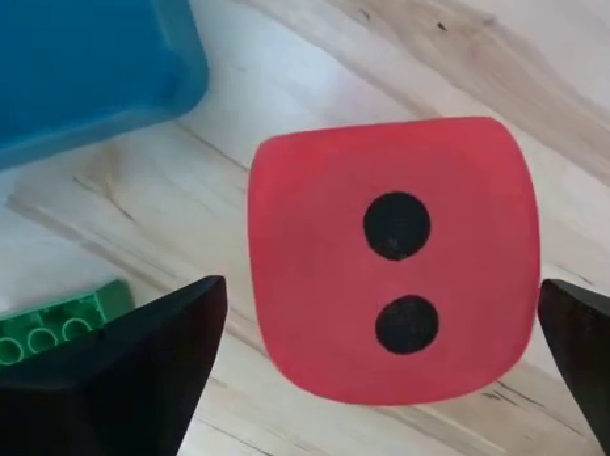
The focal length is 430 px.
Relative to my fingers, the green brick at pixel (11, 336) is on my left.
Moving straight along its axis, the tool tip reaches the level of the green brick at pixel (11, 336) after 6.0 cm.
To line the gripper up with the red die at pixel (402, 202) in its own frame, it must move 2.2 cm up.
In the gripper's forward direction, the gap from the tips to the red die at pixel (402, 202) measures 1.1 cm.
The left/right gap between the gripper fingers and the red die at pixel (402, 202) measures 0.4 cm to the right.
